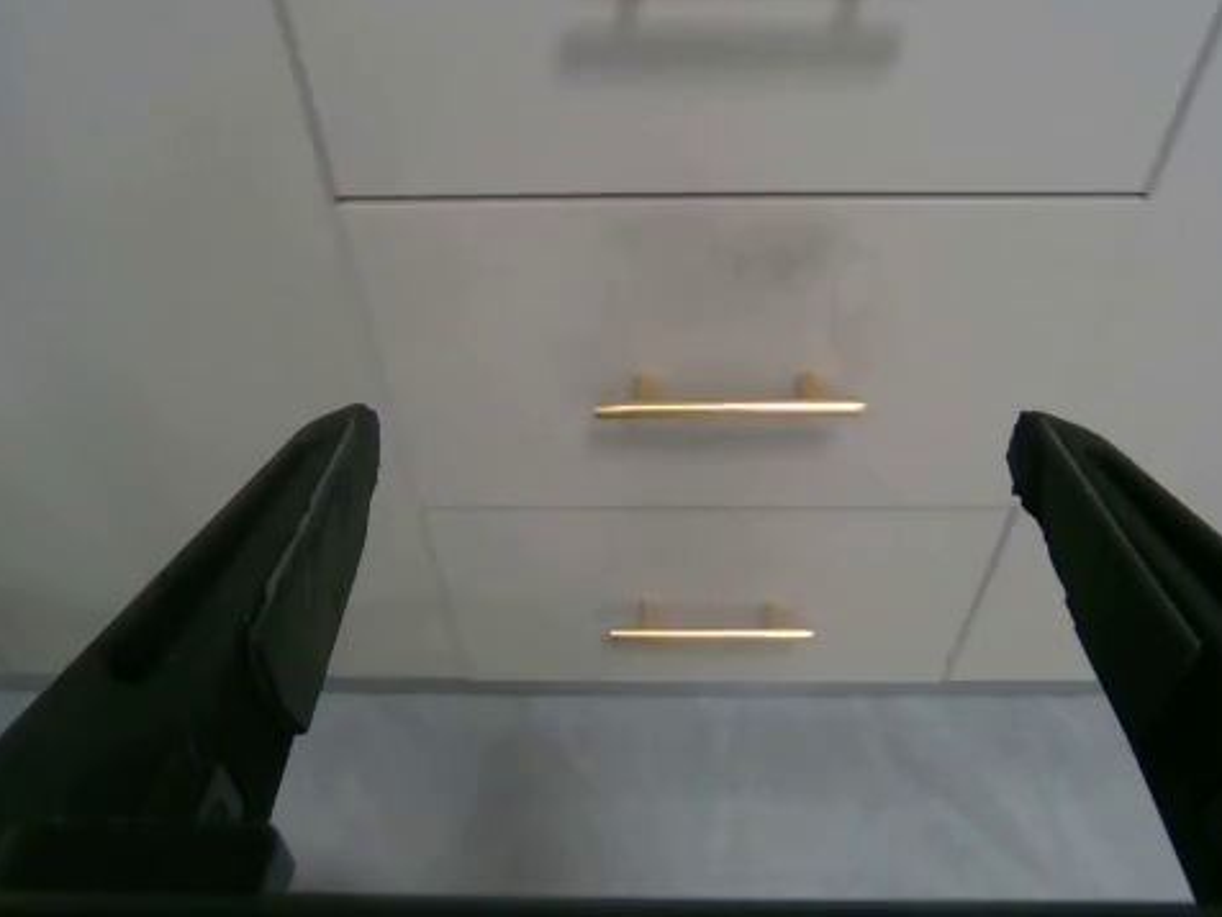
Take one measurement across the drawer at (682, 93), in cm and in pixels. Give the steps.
Physical size ≈ 38.2 cm
Edge pixels: (314, 93), (1179, 93)
Apparent size = 1179 - 314 = 865 px
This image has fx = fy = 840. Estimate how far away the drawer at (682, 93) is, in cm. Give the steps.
Depth = focal length × physical size / apparent size = 840 × 38.2 / 865 = 37.1 cm
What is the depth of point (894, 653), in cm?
71.6
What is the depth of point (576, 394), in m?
0.497
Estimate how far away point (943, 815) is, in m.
0.671
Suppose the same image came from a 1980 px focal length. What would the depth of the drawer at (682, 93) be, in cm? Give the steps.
Depth = focal length × physical size / apparent size = 1980 × 38.2 / 865 = 87.4 cm
